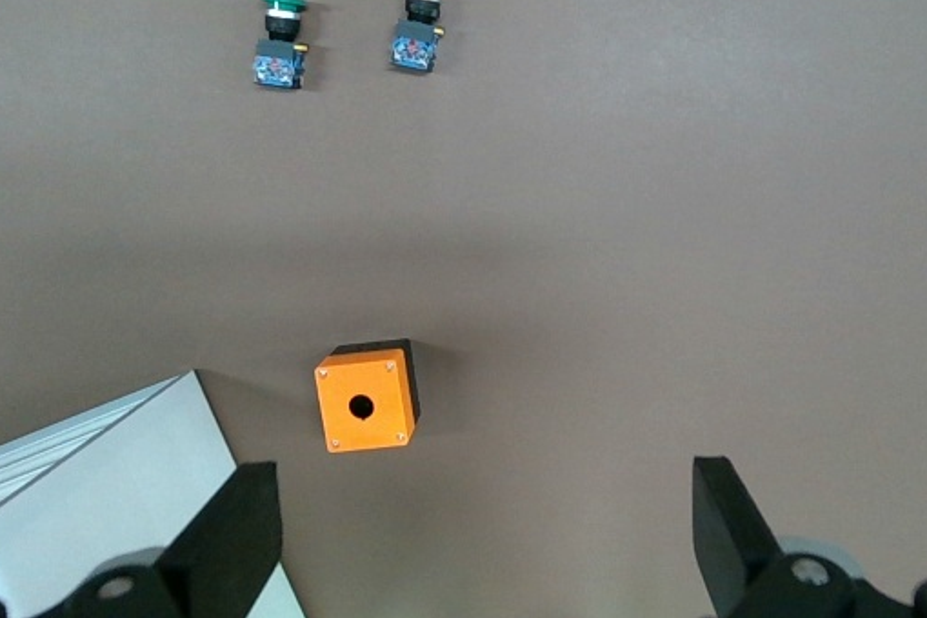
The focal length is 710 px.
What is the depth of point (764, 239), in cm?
64.2
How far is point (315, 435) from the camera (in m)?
0.677
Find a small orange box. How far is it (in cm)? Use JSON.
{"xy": [369, 402], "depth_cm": 61.8}
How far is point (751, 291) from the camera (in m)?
0.648
